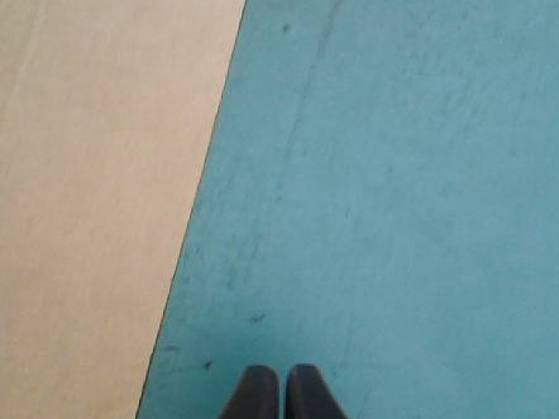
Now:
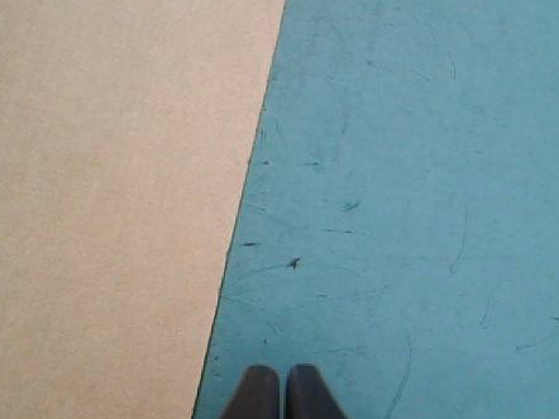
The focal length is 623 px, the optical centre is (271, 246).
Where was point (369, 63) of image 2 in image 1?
[280, 197]
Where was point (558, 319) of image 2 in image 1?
out of view
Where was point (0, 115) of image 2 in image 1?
out of view
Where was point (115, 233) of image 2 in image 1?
[59, 336]
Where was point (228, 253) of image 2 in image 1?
[151, 357]
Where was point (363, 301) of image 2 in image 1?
hidden
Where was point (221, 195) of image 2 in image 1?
[150, 306]
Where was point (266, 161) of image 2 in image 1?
[188, 277]
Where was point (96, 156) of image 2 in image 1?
[46, 268]
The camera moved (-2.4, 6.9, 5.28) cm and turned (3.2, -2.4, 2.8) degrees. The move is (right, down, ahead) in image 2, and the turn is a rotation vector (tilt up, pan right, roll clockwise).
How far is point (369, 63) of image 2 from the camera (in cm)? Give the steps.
In image 1: (280, 197)
Lens distortion: small
Without the rotation = (280, 197) rotated by (-3.2, 2.4, -2.8) degrees = (305, 231)
Parallax in y = 231 - 63 = 168 px
Pixels from centre = 231 - 246 = -15 px
Depth = (focal length * move down - pixels from centre * move ahead) / parallax = (623 * 6.9 - (-15) * 5.28) / 168 = (4298.7 - (-79.2)) / 168 = 4377.9 / 168 = 26.1 cm
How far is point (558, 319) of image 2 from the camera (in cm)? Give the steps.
In image 1: out of view, so can't triangulate
Depth ~ 24.1 cm
